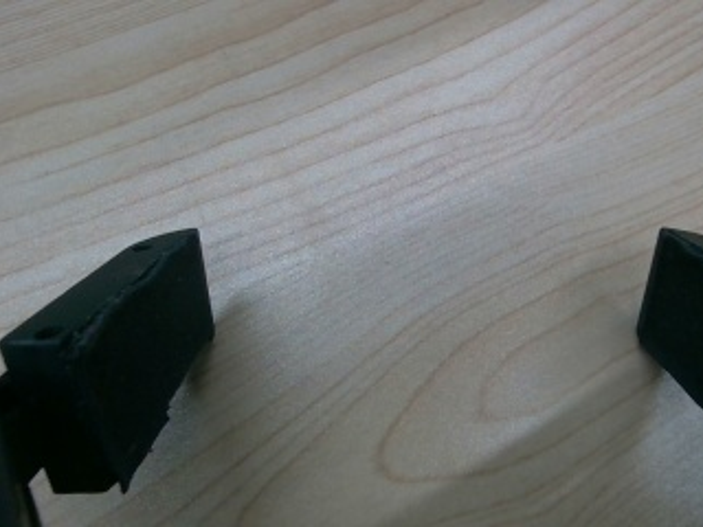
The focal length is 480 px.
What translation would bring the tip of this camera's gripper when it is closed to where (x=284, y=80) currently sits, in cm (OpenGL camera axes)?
(-3.7, 5.4, -1.3)

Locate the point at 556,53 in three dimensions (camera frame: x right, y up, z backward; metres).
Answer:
(0.055, 0.056, -0.123)

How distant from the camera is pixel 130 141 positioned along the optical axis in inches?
4.67

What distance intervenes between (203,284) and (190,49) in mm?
76

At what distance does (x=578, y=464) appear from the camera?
0.278ft

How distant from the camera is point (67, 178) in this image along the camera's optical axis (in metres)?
0.116

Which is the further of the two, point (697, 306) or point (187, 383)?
point (187, 383)

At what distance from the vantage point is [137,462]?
0.226 ft

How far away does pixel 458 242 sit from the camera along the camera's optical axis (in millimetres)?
104

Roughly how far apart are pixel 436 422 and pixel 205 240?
6.3 cm

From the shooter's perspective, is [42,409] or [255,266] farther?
[255,266]

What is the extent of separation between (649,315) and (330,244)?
0.216 feet

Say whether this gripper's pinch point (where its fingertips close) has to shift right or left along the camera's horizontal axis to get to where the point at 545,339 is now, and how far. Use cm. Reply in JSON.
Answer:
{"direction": "right", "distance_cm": 2.0}

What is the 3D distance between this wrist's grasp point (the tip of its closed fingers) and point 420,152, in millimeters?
33

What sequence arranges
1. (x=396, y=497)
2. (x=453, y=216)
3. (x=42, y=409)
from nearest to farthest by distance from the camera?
(x=42, y=409) → (x=396, y=497) → (x=453, y=216)

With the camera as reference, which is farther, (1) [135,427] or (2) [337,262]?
(2) [337,262]

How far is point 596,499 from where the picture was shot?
8.2 cm

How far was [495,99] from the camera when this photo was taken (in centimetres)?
11.8

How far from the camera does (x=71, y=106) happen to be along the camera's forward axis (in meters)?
0.124

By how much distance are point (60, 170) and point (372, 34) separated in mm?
85

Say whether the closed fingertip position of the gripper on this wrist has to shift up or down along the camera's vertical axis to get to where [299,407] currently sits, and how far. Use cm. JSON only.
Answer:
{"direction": "down", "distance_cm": 2.1}

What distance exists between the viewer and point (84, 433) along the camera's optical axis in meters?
0.061

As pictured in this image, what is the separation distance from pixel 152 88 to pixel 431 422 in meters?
0.106

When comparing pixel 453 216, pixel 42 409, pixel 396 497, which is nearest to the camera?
pixel 42 409

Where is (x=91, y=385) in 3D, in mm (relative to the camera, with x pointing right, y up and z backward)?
(-31, -15, -60)

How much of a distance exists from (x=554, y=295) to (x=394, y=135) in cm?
5.3

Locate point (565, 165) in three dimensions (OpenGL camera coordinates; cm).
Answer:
(5.1, 2.3, -11.0)
